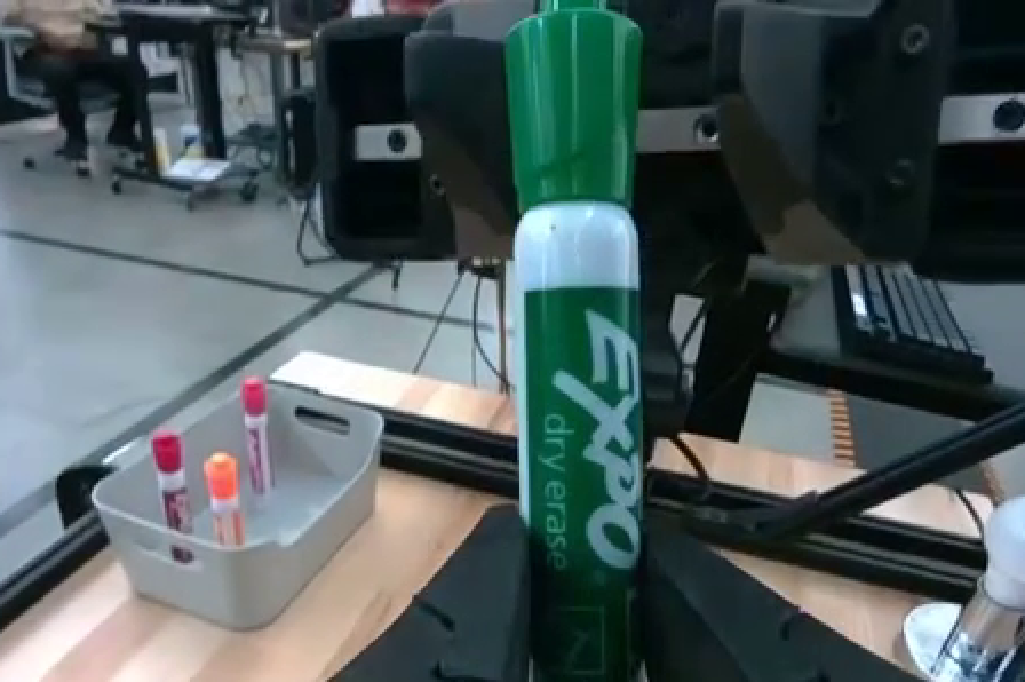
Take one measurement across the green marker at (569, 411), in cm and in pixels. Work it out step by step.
Real span ≈ 1.5 cm
Opposite edges: (519, 412), (638, 411)
Span in the image = sqrt((638 - 519)^2 + (412 - 411)^2) = 119 px
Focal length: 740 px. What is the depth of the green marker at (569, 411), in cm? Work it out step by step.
Distance = focal length * real span / span in the image = 740 * 1.5 / 119 = 9.3 cm
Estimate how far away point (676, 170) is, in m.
0.176
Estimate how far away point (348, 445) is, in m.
0.643
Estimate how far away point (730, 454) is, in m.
0.745
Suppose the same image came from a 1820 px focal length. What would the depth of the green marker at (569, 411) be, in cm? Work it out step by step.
Distance = focal length * real span / span in the image = 1820 * 1.5 / 119 = 22.9 cm
